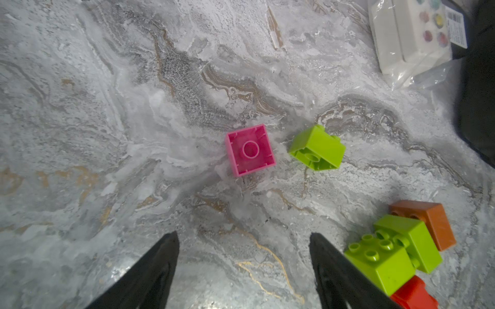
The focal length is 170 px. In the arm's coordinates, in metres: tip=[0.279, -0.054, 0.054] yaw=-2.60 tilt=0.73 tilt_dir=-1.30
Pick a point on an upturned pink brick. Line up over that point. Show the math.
Upturned pink brick: at (251, 149)
Spot straight below the gripper: (230, 226)
Error right in the image ~ 0.013 m
Error up in the image ~ 0.056 m
Image right, in the arm's axes = (cos(yaw), sin(yaw)) = (cos(-2.60), sin(-2.60)) = (-0.857, -0.516)
Image up, in the arm's axes = (-sin(yaw), cos(yaw)) = (0.516, -0.857)
Move = error right * image right + error up * image up = 0.013 * (-0.857, -0.516) + 0.056 * (0.516, -0.857) = (0.018, -0.055) m
Target = tip + move = (0.279, -0.054) + (0.018, -0.055) = (0.297, -0.109) m
Distance to move = sqrt(0.018**2 + (-0.055)**2) = 0.058 m
Lined up to begin with (within 0.02 m)? 0.058 >= 0.02, so no
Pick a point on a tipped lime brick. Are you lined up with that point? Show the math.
Tipped lime brick: at (317, 150)
Spot straight below the gripper: (230, 226)
Error right in the image ~ 0.062 m
Error up in the image ~ 0.055 m
Image right, in the arm's axes = (cos(yaw), sin(yaw)) = (cos(-2.60), sin(-2.60)) = (-0.857, -0.516)
Image up, in the arm's axes = (-sin(yaw), cos(yaw)) = (0.516, -0.857)
Move = error right * image right + error up * image up = 0.062 * (-0.857, -0.516) + 0.055 * (0.516, -0.857) = (-0.025, -0.079) m
Target = tip + move = (0.279, -0.054) + (-0.025, -0.079) = (0.254, -0.133) m
Distance to move = sqrt((-0.025)**2 + (-0.079)**2) = 0.083 m
Lined up (within 0.02 m)? 0.083 >= 0.02, so no
